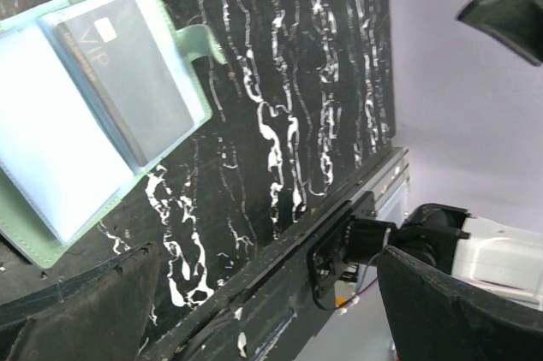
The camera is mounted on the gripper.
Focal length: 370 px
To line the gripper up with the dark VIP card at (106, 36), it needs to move 8.8 centimetres left.
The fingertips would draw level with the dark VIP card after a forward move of 11.8 centimetres.
